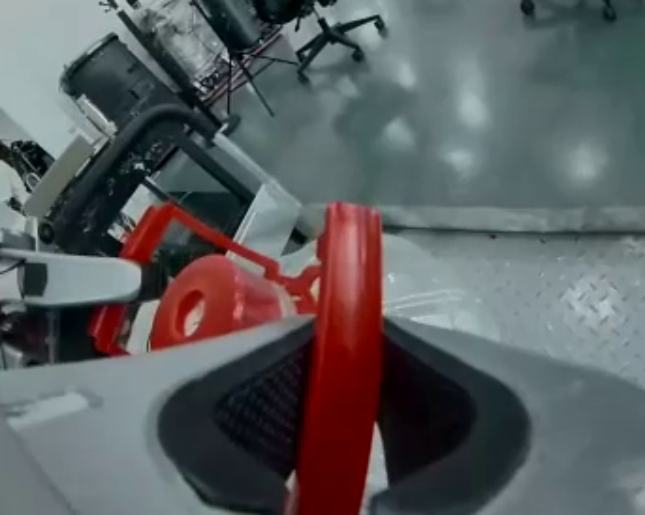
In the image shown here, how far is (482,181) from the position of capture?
2.067ft

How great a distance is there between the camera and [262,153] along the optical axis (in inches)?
50.05

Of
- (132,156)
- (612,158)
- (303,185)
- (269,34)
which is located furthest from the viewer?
(269,34)

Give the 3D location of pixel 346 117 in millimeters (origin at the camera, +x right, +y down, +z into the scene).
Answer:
(95, -570, 1055)

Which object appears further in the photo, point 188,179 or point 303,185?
point 188,179

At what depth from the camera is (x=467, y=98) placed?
0.759m

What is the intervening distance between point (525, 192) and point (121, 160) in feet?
2.833

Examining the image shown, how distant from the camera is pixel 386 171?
32.16 inches

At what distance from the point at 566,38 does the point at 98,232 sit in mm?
1663

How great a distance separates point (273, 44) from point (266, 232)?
8.759ft

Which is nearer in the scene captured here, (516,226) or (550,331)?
(550,331)

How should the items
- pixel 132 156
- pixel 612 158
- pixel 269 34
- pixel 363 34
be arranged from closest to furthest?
pixel 612 158 → pixel 132 156 → pixel 363 34 → pixel 269 34

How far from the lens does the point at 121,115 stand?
5.433ft

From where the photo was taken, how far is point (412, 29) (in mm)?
1143

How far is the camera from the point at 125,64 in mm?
1546

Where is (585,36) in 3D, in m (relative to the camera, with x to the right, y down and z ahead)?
(0.970, -0.732, 0.553)

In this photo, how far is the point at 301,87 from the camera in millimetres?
1427

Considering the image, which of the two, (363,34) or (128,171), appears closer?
(128,171)

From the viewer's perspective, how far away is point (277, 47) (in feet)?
7.184

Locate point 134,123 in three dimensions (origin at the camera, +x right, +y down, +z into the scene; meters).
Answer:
(-0.370, -0.232, 0.452)

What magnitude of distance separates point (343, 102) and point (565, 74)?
2.947ft

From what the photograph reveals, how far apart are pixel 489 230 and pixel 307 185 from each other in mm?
620

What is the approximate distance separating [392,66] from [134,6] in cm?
238.5
